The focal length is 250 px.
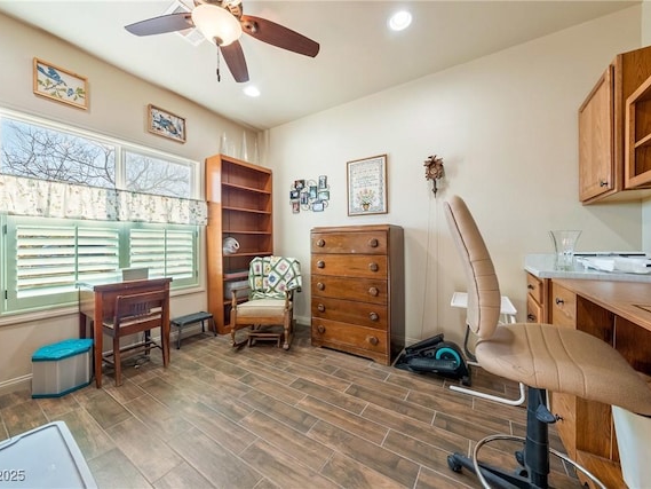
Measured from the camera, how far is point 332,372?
83.7 inches

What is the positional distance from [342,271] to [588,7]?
8.87 feet

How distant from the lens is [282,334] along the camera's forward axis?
2806 mm

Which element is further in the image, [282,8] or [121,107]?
[121,107]

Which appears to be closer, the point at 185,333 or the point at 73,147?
the point at 73,147

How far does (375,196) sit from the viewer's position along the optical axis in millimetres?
2813

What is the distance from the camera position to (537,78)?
2078 mm

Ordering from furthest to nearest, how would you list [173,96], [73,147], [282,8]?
[173,96]
[73,147]
[282,8]

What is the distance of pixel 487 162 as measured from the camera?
2.27m

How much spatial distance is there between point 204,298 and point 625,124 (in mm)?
3892

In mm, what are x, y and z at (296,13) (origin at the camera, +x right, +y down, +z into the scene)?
(-209, -1699, 1841)

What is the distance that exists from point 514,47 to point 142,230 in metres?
3.92

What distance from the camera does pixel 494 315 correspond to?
93 centimetres

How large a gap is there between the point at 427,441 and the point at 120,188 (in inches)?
128

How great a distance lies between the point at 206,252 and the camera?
3180 millimetres

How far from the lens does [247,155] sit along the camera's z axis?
12.1 feet

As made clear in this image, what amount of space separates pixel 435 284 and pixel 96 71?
12.4ft

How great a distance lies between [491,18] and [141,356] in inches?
163

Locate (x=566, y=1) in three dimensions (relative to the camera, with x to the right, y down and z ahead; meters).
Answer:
(1.70, -1.71, 1.76)

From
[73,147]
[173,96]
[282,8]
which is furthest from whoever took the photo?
[173,96]

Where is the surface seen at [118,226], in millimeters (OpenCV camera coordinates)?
(-2037, -181, 2473)

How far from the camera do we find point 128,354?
222 centimetres
